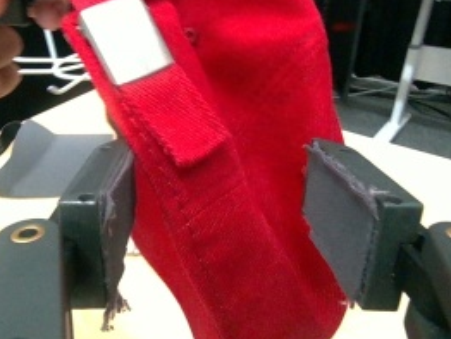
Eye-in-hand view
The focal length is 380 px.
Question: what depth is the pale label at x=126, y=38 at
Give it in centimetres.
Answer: 11.9 centimetres.

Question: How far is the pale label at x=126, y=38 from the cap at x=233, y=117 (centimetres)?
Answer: 5.2 centimetres.

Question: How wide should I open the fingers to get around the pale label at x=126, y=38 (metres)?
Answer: 0.021 metres.

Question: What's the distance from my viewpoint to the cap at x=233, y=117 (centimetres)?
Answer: 14.7 centimetres.

